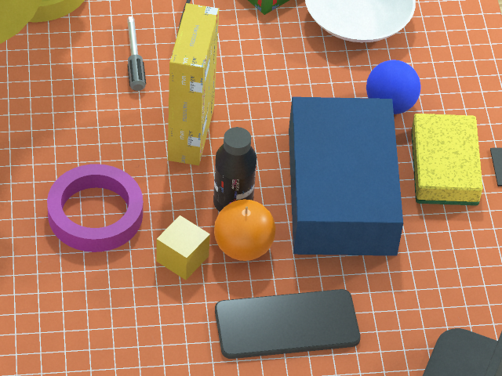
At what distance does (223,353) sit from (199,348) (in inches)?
1.05

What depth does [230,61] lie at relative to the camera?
7.017 ft

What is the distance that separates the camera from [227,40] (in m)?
2.16

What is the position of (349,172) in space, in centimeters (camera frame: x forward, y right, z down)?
(196.0, 11.0, -1.7)

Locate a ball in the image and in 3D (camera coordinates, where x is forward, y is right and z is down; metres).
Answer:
(394,84), at (2.050, 0.168, -0.120)

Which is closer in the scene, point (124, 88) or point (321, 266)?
point (321, 266)

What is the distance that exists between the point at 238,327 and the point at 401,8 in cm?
52.0

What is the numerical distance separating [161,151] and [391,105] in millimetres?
273

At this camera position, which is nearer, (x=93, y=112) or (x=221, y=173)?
(x=221, y=173)

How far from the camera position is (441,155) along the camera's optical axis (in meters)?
2.02

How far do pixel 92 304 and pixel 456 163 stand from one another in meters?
0.45

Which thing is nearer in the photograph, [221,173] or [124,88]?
[221,173]

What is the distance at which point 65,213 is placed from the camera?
1982 mm

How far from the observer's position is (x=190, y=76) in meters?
1.92

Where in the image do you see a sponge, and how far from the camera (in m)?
[446,159], 2.019 m

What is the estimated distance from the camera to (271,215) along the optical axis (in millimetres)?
1935

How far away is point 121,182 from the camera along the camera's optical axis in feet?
6.50

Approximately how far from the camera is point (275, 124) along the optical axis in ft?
6.82

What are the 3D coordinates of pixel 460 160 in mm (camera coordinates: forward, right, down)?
(2019, 240, -32)
